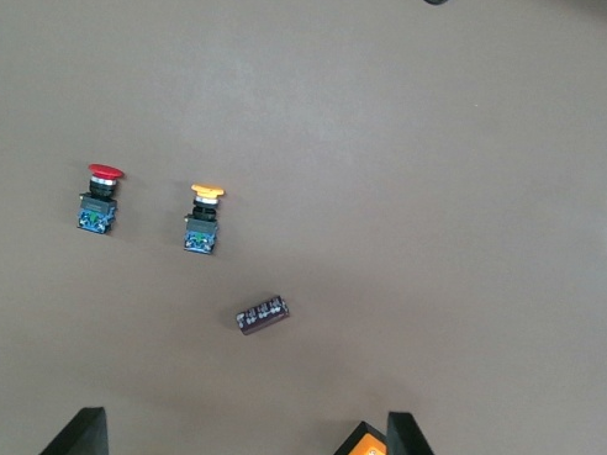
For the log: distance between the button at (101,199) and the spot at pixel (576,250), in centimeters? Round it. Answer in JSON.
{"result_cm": 60}

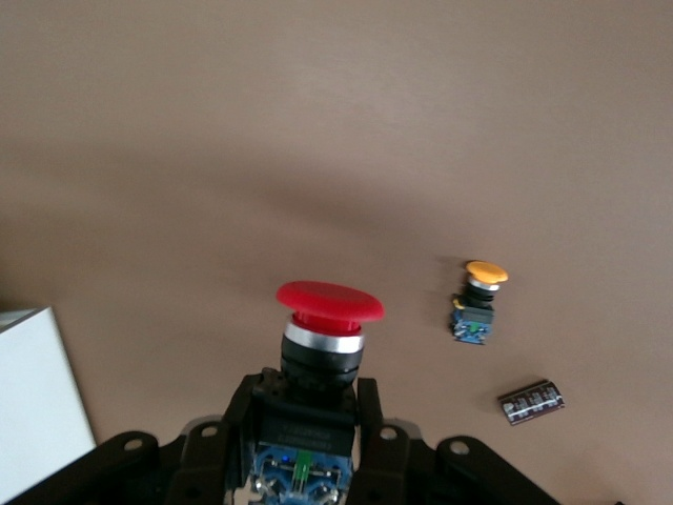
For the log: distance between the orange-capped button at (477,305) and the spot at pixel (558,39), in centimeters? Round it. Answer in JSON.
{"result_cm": 26}

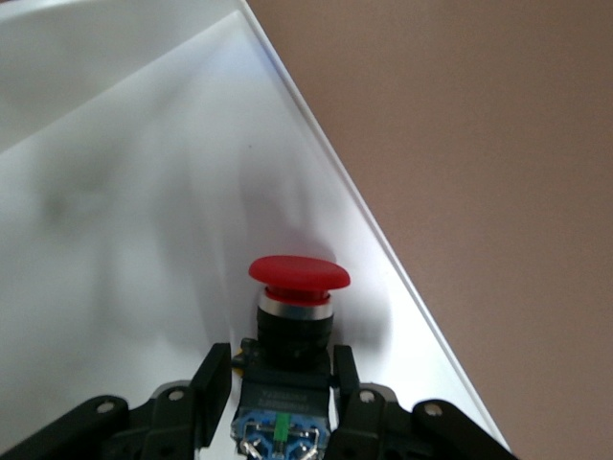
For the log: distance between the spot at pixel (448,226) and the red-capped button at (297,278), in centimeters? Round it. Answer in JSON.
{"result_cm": 10}

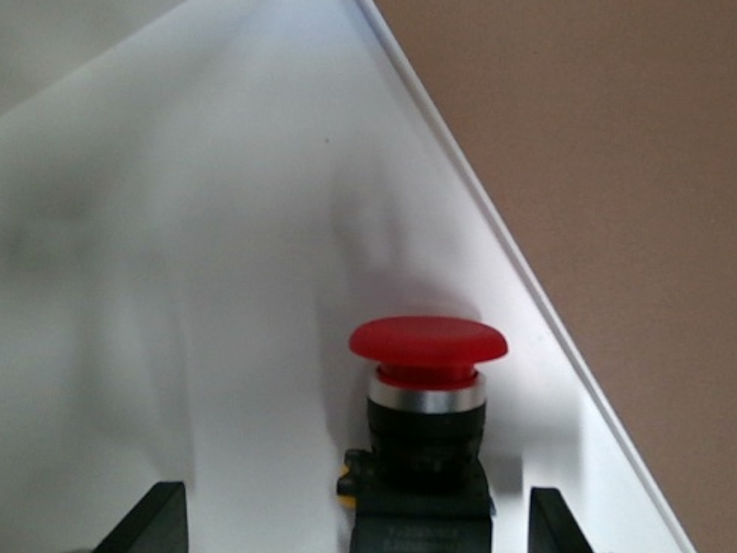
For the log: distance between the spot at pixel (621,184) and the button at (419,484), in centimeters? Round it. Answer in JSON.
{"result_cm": 11}

